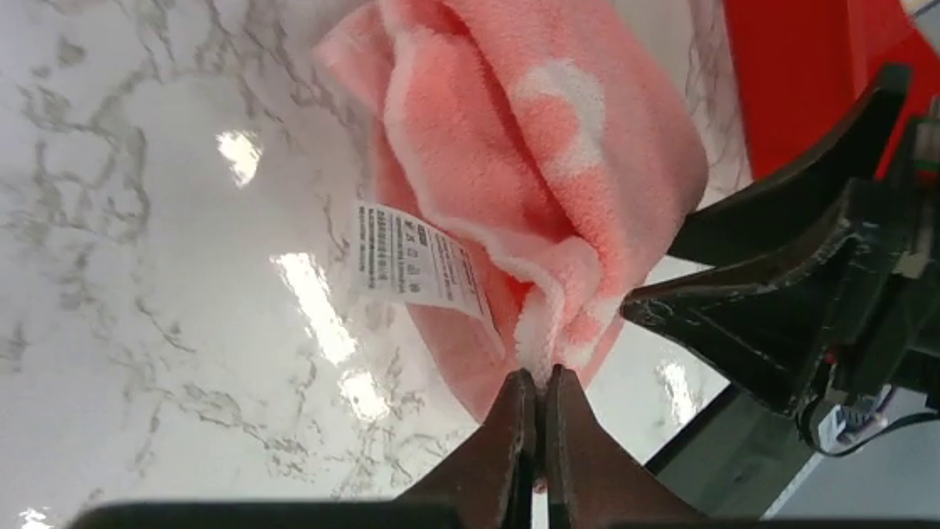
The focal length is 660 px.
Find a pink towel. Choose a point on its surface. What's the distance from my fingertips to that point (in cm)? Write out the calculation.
Where the fingertips would meet: pixel (541, 383), depth ≈ 14.9 cm
Pink towel: pixel (533, 133), depth ≈ 19.6 cm
Forward = object depth − fingertip depth = 19.6 − 14.9 = 4.7 cm
Right of the fingertips ≈ -0.3 cm
Down from the fingertips ≈ -6.8 cm
Distance = √(forward² + right² + down²) = √(4.7² + (-0.3)² + (-6.8)²) = 8.3 cm
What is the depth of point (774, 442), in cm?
48.0
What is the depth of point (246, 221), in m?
0.220
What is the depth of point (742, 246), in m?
0.278
